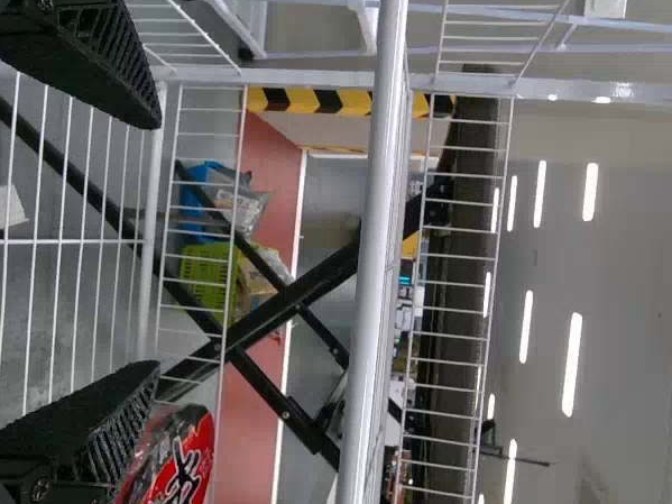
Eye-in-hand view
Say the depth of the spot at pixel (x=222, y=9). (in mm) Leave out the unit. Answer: 1186
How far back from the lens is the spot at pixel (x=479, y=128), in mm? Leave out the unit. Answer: 438
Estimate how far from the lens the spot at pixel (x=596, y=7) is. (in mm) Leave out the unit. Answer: 1302
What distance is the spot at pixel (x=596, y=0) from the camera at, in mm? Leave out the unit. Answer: 1301
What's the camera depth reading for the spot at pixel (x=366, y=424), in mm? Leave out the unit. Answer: 200
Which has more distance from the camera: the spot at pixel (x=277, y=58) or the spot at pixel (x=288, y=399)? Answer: spot at pixel (x=277, y=58)
